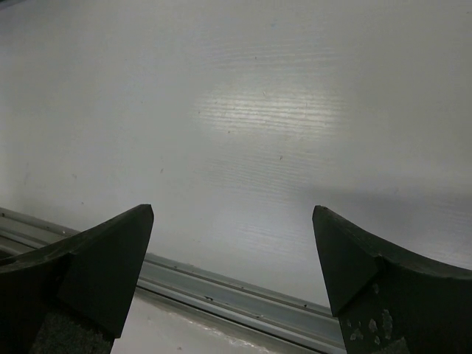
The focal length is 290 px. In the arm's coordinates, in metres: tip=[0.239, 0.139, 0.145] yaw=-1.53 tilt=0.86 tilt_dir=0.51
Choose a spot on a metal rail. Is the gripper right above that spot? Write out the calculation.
Metal rail: at (305, 324)
Spot straight below the gripper: (304, 179)
Error right in the picture ≈ 0.003 m
Error up in the picture ≈ -0.150 m
Picture right, in the arm's axes = (cos(yaw), sin(yaw)) = (cos(-1.53), sin(-1.53)) = (0.041, -0.999)
Picture up, in the arm's axes = (-sin(yaw), cos(yaw)) = (0.999, 0.041)
Move = error right × picture right + error up × picture up = 0.003 × (0.041, -0.999) + (-0.150) × (0.999, 0.041) = (-0.150, -0.009) m
Goal = tip + move = (0.239, 0.139) + (-0.150, -0.009) = (0.089, 0.130) m
Length of the move = √((-0.150)² + (-0.009)²) = 0.150 m
Lined up (within 0.02 m)? 0.150 ≥ 0.02, so no
